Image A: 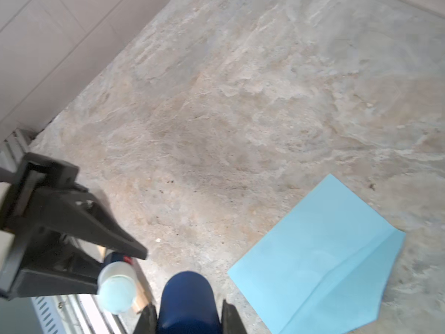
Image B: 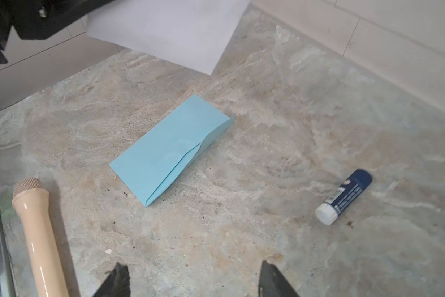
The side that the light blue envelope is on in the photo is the left.
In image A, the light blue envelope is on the right.
